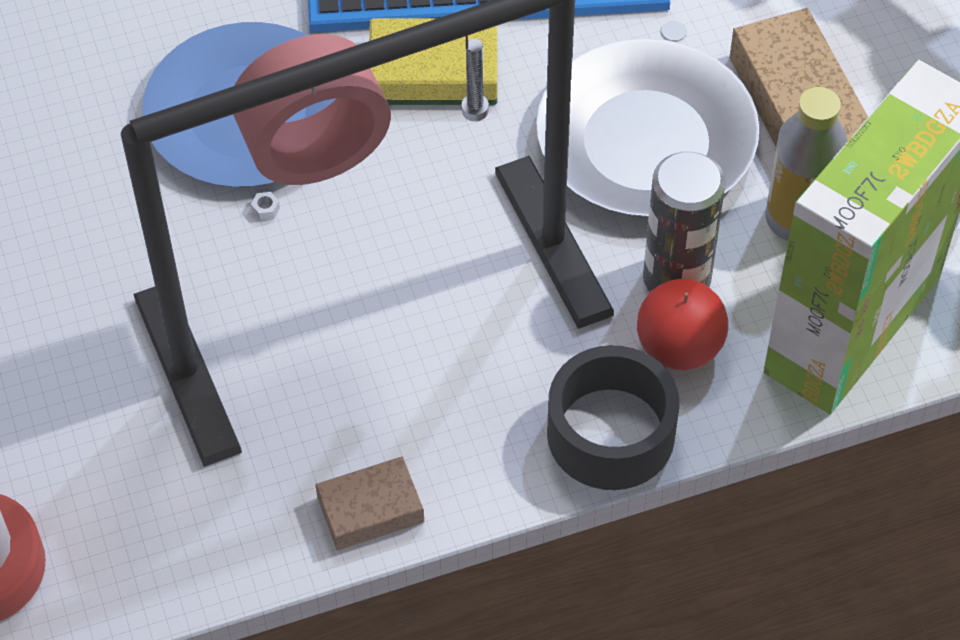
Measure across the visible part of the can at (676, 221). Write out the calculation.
Actual span ≈ 5.2 cm
Opposite edges: (648, 219), (718, 226)
Span in pixels = √((718 - 648)² + (226 - 219)²) = 70 px
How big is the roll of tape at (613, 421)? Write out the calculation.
Actual span ≈ 10.6 cm
Opposite edges: (613, 345), (613, 489)
Span in pixels = 489 - 345 = 144 px
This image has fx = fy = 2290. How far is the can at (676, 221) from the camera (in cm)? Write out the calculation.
Depth = focal length × actual span / span in pixels = 2290 × 5.2 / 70 = 170.1 cm
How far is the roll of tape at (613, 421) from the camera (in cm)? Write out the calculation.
Depth = focal length × actual span / span in pixels = 2290 × 10.6 / 144 = 168.6 cm
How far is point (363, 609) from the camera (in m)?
2.501
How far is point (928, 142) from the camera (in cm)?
156.3
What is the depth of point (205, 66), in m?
1.876
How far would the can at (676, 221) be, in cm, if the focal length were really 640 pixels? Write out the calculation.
Depth = focal length × actual span / span in pixels = 640 × 5.2 / 70 = 47.5 cm
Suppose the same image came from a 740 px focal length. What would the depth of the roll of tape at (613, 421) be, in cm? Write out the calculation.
Depth = focal length × actual span / span in pixels = 740 × 10.6 / 144 = 54.5 cm
